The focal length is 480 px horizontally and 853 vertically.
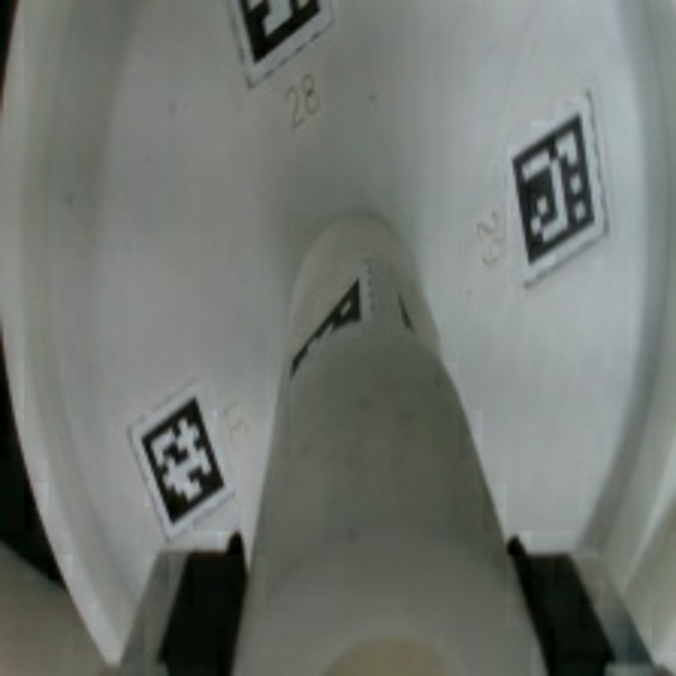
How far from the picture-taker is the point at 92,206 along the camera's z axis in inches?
5.56

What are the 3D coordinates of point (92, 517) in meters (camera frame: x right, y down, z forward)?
(-0.080, 0.033, 0.154)

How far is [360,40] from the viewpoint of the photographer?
13.1 cm

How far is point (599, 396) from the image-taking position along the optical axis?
151mm

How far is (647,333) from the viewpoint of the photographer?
144 millimetres

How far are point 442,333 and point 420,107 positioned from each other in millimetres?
39

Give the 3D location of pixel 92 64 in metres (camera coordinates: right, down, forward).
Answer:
(-0.070, -0.042, 0.134)

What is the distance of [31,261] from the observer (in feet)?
0.46

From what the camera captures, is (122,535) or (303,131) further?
(122,535)

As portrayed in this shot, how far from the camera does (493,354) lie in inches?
5.82

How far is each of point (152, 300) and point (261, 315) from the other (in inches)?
1.29

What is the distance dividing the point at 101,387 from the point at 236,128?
63 millimetres

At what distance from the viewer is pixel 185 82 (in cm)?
13.5

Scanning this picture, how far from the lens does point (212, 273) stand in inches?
5.64

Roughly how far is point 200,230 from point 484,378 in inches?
3.56

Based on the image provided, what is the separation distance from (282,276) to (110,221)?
0.05 metres

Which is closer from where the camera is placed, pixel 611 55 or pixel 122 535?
pixel 611 55

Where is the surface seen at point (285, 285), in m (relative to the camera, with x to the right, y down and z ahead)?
(-0.017, -0.008, 0.143)

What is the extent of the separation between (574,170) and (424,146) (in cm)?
4.3

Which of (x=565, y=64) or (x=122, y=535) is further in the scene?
(x=122, y=535)

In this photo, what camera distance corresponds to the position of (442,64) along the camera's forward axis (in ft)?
0.43
